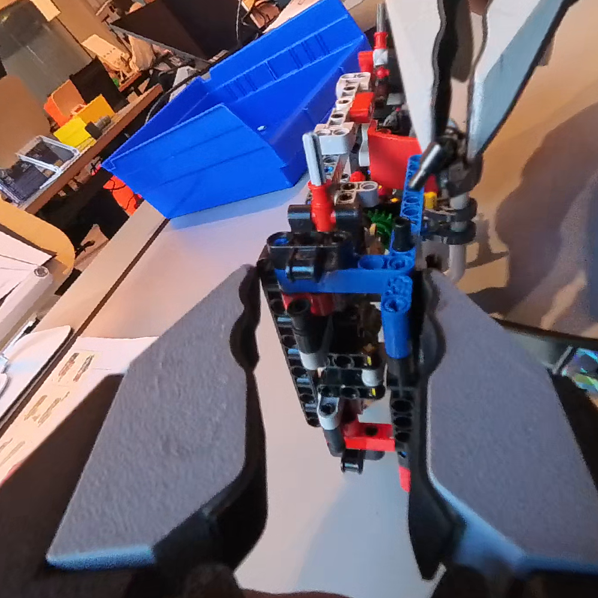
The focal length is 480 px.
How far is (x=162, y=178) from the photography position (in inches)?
23.64

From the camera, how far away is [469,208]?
0.186 m

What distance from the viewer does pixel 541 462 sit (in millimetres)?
71

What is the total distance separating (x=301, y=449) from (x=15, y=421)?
36.1 cm

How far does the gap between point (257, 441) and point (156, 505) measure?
0.68 inches

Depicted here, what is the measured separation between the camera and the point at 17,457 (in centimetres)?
41.7

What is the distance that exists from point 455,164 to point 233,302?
0.099 m

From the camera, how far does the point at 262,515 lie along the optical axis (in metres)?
0.079

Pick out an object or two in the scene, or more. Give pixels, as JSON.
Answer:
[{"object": "lego model", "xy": [341, 302]}]

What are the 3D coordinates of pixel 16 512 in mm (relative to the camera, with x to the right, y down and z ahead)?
(-39, 30, 71)

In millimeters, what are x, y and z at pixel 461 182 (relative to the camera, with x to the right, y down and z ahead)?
(58, -41, 168)

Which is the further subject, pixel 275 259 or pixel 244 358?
pixel 275 259

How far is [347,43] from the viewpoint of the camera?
21.93 inches

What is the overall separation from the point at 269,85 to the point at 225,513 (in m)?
0.673

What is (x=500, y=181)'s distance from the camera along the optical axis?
11.63 inches

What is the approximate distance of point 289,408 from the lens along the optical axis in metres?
0.262
